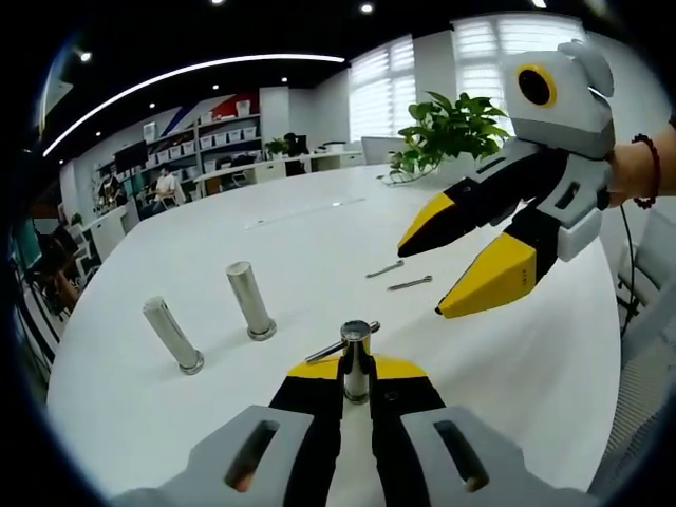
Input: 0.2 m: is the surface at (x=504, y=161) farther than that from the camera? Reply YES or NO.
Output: NO
